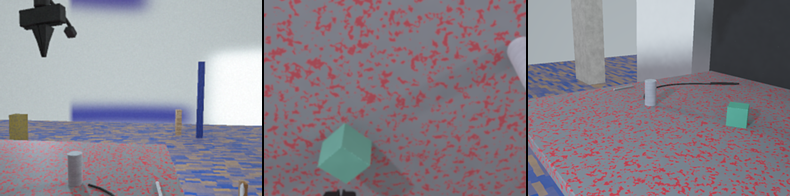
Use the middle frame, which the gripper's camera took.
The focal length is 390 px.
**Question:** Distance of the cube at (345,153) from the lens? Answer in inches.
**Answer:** ~19.2 in

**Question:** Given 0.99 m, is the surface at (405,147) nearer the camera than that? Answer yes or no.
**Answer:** yes

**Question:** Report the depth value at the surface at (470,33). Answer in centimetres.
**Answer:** ~44.7 cm

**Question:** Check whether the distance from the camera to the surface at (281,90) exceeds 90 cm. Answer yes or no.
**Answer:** no

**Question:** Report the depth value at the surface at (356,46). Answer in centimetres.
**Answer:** ~45.6 cm

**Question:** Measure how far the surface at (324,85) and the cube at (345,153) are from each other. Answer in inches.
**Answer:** ~3.6 in

